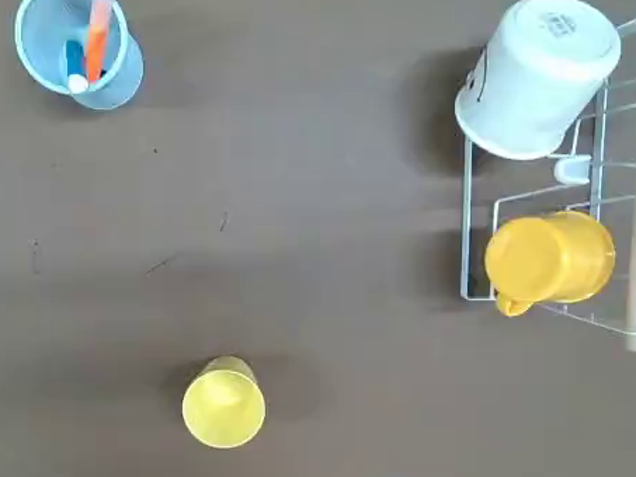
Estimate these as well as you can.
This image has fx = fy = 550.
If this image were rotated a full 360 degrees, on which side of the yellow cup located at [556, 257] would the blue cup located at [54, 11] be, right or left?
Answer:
left
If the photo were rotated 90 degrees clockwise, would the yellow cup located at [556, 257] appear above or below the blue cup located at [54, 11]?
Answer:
below
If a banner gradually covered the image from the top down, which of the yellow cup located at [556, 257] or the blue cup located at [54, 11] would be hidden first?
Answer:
the blue cup
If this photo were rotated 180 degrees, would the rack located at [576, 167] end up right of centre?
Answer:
no
